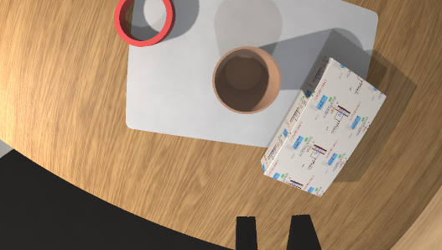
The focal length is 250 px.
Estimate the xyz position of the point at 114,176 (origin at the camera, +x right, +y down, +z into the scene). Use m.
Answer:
(-0.212, 0.101, 0.462)

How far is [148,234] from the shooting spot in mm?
635

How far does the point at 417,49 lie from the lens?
1.175 ft

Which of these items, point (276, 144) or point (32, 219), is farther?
point (32, 219)

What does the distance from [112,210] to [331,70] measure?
25.82 inches

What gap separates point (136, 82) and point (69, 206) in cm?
44.1

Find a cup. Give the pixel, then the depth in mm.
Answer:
(247, 80), 388 mm

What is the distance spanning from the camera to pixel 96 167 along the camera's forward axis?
45.7 cm

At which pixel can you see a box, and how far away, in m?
[322,127], 0.365 m

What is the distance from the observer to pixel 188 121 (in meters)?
0.418

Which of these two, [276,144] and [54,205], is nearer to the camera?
[276,144]

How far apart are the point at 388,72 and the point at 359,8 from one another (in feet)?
0.428

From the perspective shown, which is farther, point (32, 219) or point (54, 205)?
point (54, 205)

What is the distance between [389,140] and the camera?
0.425 metres

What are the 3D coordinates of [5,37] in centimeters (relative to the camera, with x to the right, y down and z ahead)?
(-45.1, -17.8, 36.4)

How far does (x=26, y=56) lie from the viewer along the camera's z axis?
1.244ft

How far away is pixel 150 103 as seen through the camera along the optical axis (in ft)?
1.342

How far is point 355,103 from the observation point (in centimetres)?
35.0

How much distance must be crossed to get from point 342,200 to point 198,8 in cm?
46.7
